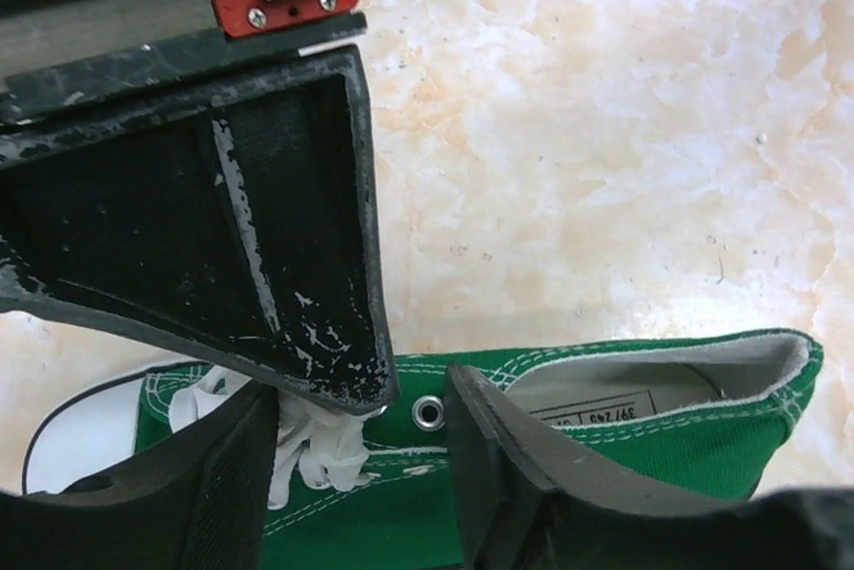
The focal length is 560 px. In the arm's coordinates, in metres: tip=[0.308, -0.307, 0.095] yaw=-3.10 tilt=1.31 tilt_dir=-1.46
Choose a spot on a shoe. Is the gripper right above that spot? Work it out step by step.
Shoe: at (674, 385)
Where the gripper would land: (367, 381)
Offset right in the picture ≈ 0.087 m
Offset up in the picture ≈ 0.007 m
Picture right, in the arm's axes = (cos(yaw), sin(yaw)) = (cos(-3.10), sin(-3.10)) = (-0.999, -0.042)
Picture up, in the arm's axes = (-sin(yaw), cos(yaw)) = (0.042, -0.999)
Move = offset right × picture right + offset up × picture up = 0.087 × (-0.999, -0.042) + 0.007 × (0.042, -0.999) = (-0.087, -0.011) m
New position = tip + move = (0.308, -0.307) + (-0.087, -0.011) = (0.221, -0.318) m
Length of the move = √((-0.087)² + (-0.011)²) = 0.088 m
Lined up (within 0.02 m)? 0.088 ≥ 0.02, so no
